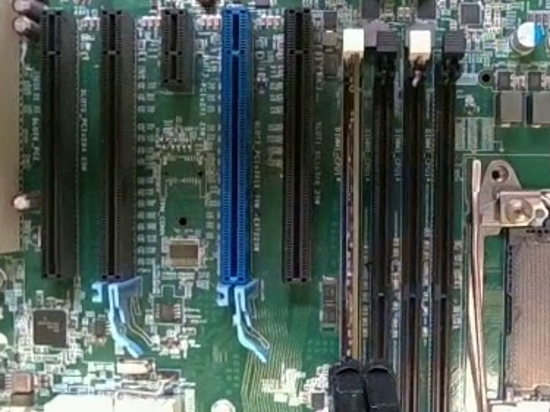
Q: What's the range from the camera to pixel (5,381)? Use millimetres. Answer in a sentence.
A: Its depth is about 207 millimeters.
Q: Where along the depth axis is pixel (354,405), counting from the camera? Use millimetres. Tell me briefly.
A: Estimated at 130 millimeters.
Q: So how far away from us is pixel (478,376) in this picture? Use millimetres. Tell me briefly.
A: Maybe 187 millimeters.
Q: Pixel (470,247) closer than 85 millimeters to the lens?
A: No.
